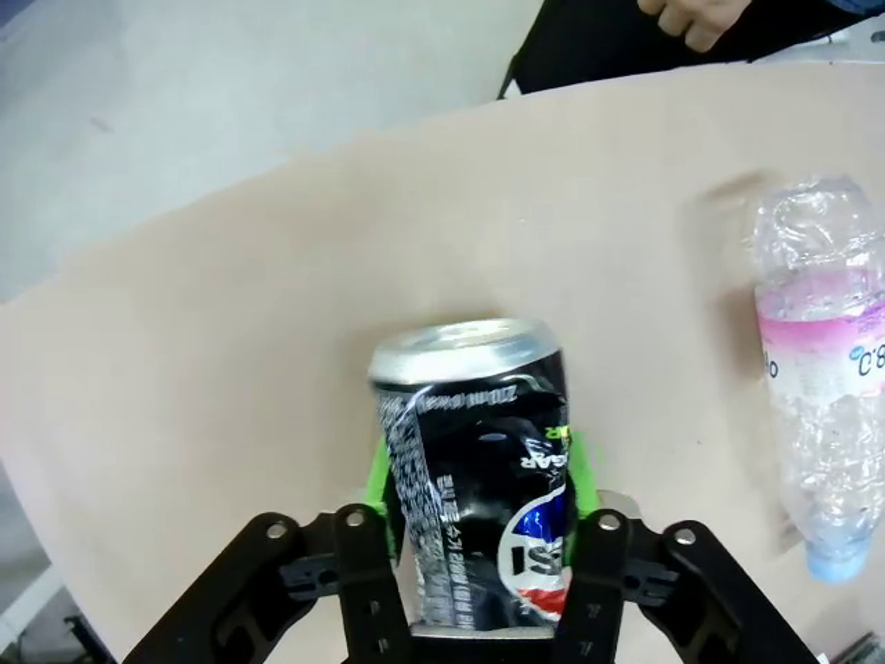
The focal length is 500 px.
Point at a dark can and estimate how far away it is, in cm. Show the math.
Position in the image: (472, 393)
Edge pixels: (397, 488), (566, 465)
Apparent span = √((566 - 397)² + (488 - 465)²) = 171 px
Actual span ≈ 4.1 cm
Distance = focal length × actual span / apparent span = 500 × 4.1 / 171 = 12.0 cm
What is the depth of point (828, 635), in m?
0.207
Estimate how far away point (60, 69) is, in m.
0.849
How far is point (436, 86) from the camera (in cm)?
90.6
